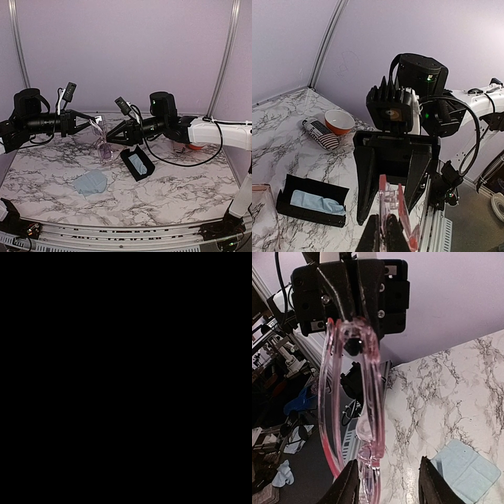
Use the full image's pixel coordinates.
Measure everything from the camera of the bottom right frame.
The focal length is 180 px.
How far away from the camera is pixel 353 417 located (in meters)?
0.583

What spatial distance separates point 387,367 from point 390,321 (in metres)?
0.549

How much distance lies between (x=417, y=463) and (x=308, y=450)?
40.1 cm

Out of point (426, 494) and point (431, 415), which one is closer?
point (426, 494)

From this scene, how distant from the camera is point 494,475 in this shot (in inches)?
9.73

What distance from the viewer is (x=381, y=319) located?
5.85 inches

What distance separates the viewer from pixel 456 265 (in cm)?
46.5

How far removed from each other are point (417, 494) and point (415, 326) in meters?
0.531

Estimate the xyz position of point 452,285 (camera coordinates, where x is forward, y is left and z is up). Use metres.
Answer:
(0.508, -0.243, 0.306)

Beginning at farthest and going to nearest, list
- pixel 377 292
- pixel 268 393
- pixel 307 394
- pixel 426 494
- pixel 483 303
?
pixel 268 393 → pixel 307 394 → pixel 483 303 → pixel 377 292 → pixel 426 494

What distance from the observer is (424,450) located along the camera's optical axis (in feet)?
1.214

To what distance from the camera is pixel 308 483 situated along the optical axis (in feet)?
1.485

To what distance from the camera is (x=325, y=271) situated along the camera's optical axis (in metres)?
0.104

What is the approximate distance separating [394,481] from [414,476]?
0.156ft

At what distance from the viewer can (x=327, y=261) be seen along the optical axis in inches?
5.13

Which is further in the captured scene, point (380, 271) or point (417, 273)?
point (417, 273)

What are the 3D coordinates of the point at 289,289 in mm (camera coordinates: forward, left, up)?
(338, 200, 195)
